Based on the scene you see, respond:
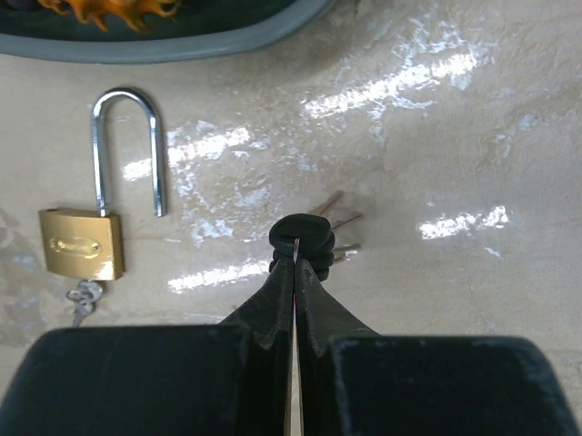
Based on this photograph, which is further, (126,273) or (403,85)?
(126,273)

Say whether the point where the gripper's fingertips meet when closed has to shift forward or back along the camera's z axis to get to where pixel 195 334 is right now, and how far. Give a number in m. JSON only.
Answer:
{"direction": "back", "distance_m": 0.116}

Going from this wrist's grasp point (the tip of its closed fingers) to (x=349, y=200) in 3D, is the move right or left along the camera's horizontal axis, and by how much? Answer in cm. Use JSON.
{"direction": "right", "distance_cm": 3.1}

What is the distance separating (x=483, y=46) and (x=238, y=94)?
0.130 metres

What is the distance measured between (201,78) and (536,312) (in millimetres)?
235

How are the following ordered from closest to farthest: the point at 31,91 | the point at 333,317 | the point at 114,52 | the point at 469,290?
the point at 333,317 < the point at 114,52 < the point at 469,290 < the point at 31,91

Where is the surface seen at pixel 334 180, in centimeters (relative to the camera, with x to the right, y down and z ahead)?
(2.1, -2.5, 20.6)

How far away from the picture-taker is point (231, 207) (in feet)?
0.737

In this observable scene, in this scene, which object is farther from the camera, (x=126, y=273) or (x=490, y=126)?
(x=126, y=273)

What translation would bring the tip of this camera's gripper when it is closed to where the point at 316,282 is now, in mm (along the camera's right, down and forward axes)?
(7, 0, -37)

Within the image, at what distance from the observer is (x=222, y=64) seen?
203mm

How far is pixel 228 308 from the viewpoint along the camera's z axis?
24.4 centimetres

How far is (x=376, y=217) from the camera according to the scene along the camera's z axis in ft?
0.678

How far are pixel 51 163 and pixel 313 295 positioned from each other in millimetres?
236

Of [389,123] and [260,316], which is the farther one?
[389,123]

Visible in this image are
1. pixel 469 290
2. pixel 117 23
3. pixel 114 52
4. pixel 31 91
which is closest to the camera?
pixel 114 52

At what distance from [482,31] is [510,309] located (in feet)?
0.491

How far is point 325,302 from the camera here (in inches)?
3.77

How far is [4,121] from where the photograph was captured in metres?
0.245

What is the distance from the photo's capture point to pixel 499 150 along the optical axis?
18.4cm

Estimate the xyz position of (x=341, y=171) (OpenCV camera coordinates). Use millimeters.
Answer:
(25, -30, 204)

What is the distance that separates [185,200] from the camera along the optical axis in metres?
0.230

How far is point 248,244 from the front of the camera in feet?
0.749

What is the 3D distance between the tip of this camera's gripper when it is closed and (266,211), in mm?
77

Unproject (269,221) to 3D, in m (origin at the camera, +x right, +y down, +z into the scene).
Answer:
(-0.018, -0.001, 0.221)

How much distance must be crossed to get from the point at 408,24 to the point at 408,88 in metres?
0.031

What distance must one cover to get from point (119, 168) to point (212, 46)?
13.1cm
